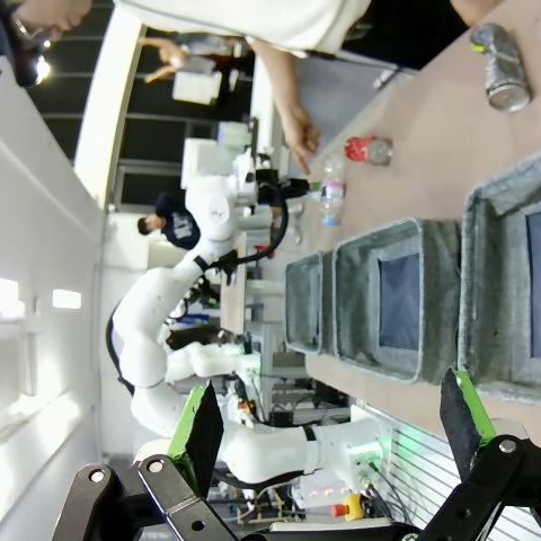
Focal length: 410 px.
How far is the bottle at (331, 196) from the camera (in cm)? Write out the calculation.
Physical span ~ 17.0 cm
Edge pixels: (329, 225), (336, 154)
Span in pixels = sqrt((336 - 329)**2 + (225 - 154)**2) = 71 px
Depth = focal length * physical span / span in pixels = 410 * 17.0 / 71 = 98.2 cm
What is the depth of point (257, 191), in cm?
101.8
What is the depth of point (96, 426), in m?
4.601
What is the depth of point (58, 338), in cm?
357.1
